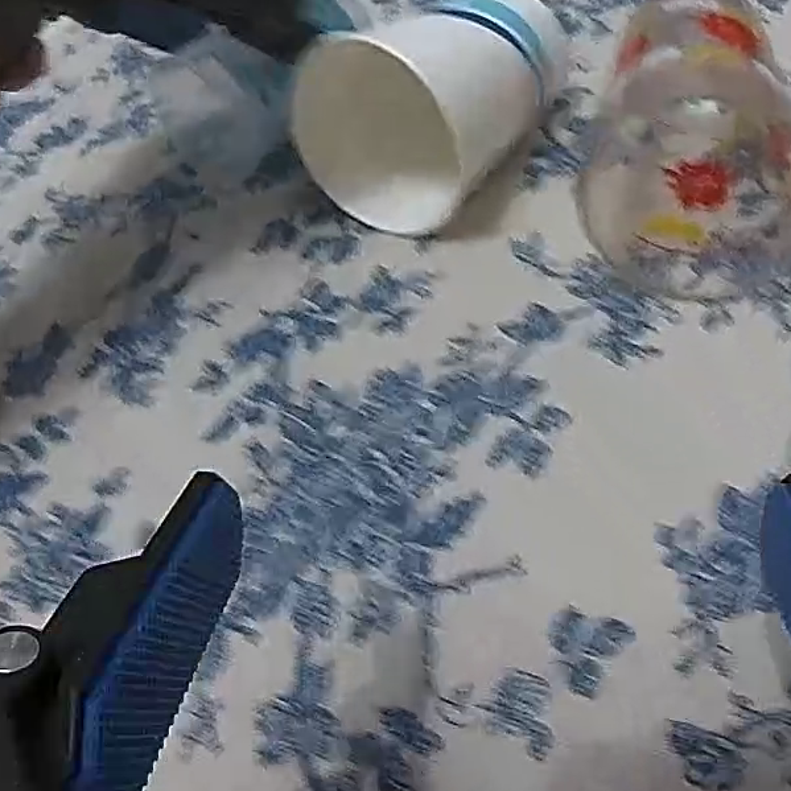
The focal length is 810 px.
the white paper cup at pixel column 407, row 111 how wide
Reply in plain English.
The real width of the white paper cup at pixel column 407, row 111 is roughly 2.4 inches.
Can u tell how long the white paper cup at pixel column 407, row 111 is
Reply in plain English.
Taking its longest dimension, the white paper cup at pixel column 407, row 111 measures about 3.6 inches.
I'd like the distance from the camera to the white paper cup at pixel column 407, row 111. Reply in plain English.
The camera sees the white paper cup at pixel column 407, row 111 at a depth of 9.7 inches.
